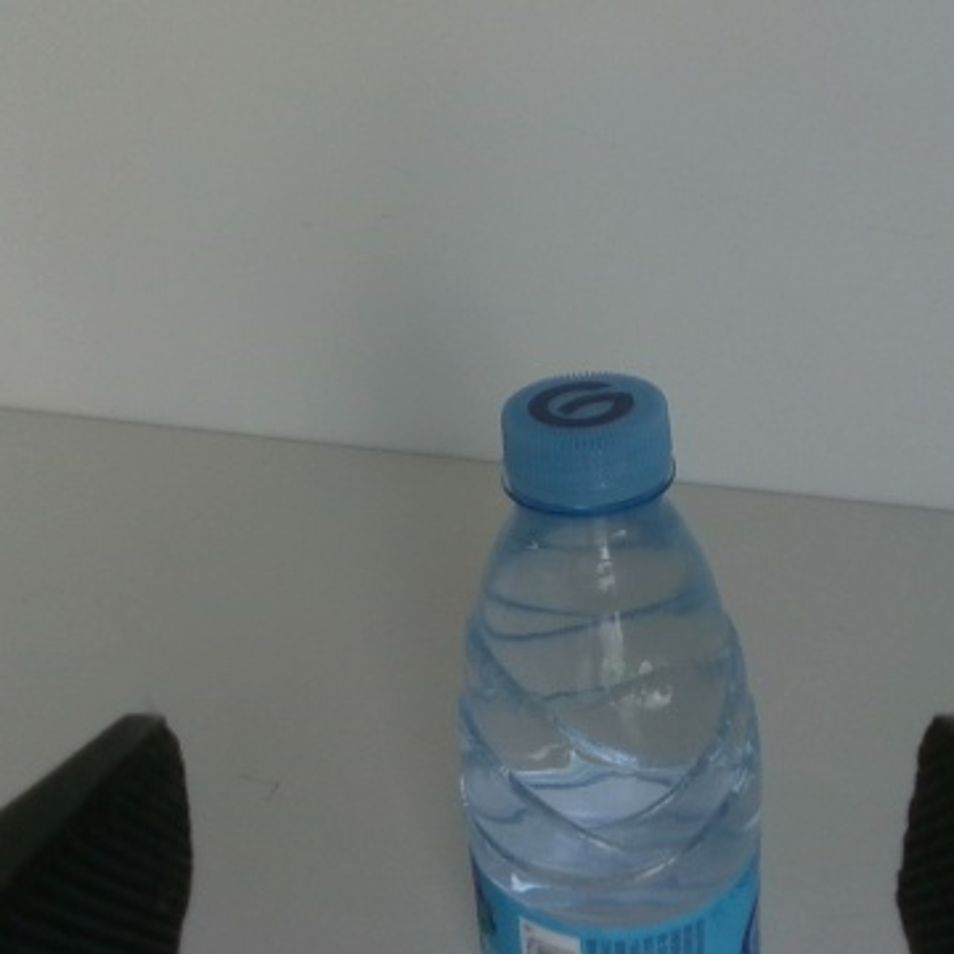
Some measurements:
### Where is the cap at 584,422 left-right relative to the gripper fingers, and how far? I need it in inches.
right by 0.4 in

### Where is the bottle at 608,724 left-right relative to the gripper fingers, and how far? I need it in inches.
right by 0.7 in

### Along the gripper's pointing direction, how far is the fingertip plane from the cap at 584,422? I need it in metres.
about 0.101 m

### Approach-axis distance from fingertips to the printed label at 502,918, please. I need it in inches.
about 4.5 in

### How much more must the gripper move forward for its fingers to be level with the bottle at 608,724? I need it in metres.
about 0.102 m

